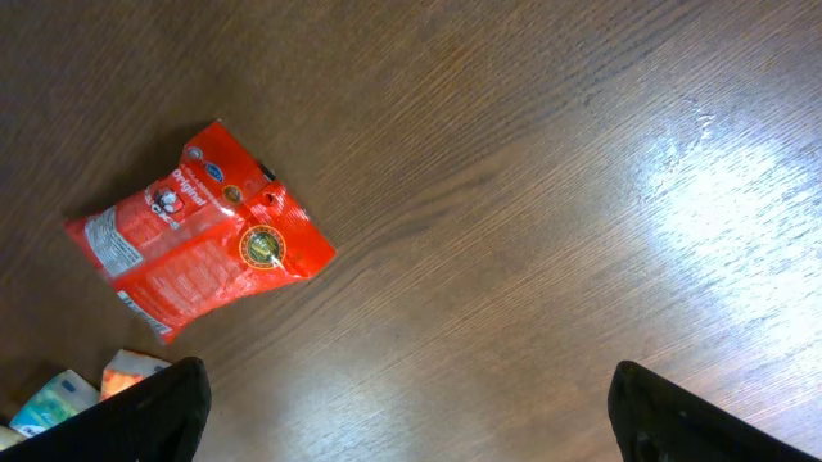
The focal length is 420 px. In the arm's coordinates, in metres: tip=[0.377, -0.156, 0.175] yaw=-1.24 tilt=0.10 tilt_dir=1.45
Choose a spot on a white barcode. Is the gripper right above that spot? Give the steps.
White barcode: at (158, 326)
Going straight down, the gripper lands at: (434, 176)
Gap right in the image ≈ -0.190 m
Gap up in the image ≈ -0.107 m
Image right, in the arm's axes = (cos(yaw), sin(yaw)) = (cos(-1.24), sin(-1.24)) = (0.325, -0.946)
Image up, in the arm's axes = (-sin(yaw), cos(yaw)) = (0.946, 0.325)
Move = gap right × image right + gap up × image up = -0.190 × (0.325, -0.946) + (-0.107) × (0.946, 0.325) = (-0.163, 0.145) m
New position = tip + move = (0.377, -0.156) + (-0.163, 0.145) = (0.214, -0.011) m
Distance to move = √((-0.163)² + 0.145²) = 0.218 m
Lined up (within 0.02 m)? 0.218 ≥ 0.02, so no
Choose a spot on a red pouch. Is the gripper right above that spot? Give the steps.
Red pouch: at (209, 239)
Going straight down, the gripper lands at: (434, 176)
Gap right in the image ≈ -0.135 m
Gap up in the image ≈ -0.035 m
Image right, in the arm's axes = (cos(yaw), sin(yaw)) = (cos(-1.24), sin(-1.24)) = (0.325, -0.946)
Image up, in the arm's axes = (-sin(yaw), cos(yaw)) = (0.946, 0.325)
Move = gap right × image right + gap up × image up = -0.135 × (0.325, -0.946) + (-0.035) × (0.946, 0.325) = (-0.077, 0.116) m
New position = tip + move = (0.377, -0.156) + (-0.077, 0.116) = (0.300, -0.040) m
Distance to move = √((-0.077)² + 0.116²) = 0.139 m
Lined up (within 0.02 m)? 0.139 ≥ 0.02, so no
